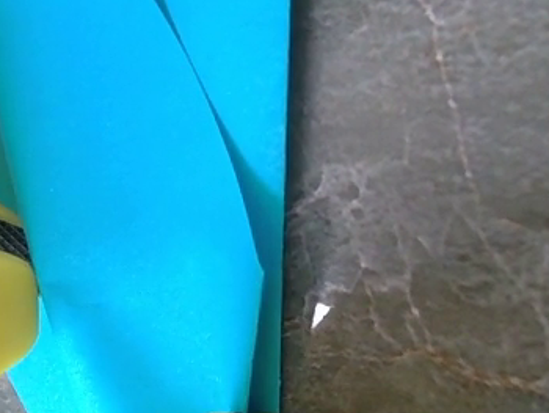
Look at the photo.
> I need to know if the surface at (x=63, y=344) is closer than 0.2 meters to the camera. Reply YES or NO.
YES
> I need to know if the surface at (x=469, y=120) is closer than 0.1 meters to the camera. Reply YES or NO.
YES
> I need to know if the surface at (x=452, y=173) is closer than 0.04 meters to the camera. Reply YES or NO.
NO
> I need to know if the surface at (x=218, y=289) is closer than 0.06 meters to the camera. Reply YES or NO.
NO
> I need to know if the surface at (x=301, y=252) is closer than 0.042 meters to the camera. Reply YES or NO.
NO
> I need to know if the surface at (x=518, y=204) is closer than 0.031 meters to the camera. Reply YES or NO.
NO
